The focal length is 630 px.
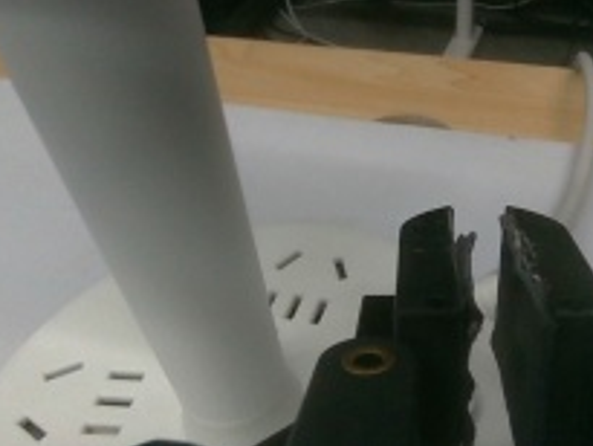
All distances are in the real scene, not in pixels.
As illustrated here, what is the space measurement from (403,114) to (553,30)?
5.277ft

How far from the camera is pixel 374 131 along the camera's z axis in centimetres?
25.7

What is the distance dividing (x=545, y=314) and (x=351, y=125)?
0.198 meters

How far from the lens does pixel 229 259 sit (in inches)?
3.86

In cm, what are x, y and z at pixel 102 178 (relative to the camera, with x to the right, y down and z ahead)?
(-2.3, -0.6, 8.4)

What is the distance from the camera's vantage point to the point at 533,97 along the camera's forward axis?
0.301m

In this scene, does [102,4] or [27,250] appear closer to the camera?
[102,4]

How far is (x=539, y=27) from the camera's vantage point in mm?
1696

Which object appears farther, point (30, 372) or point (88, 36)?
point (30, 372)

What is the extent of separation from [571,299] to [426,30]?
174.4 cm

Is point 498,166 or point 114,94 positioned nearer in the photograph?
point 114,94

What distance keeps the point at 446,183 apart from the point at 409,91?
0.106m

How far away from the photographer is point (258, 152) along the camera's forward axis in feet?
0.840

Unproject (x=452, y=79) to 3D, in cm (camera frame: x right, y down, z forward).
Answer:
(8.2, -7.5, 32.2)

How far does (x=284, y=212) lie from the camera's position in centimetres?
22.6

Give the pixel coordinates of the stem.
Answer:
(108, 102)

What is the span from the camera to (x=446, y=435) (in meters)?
0.076

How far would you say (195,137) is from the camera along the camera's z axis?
0.084 metres
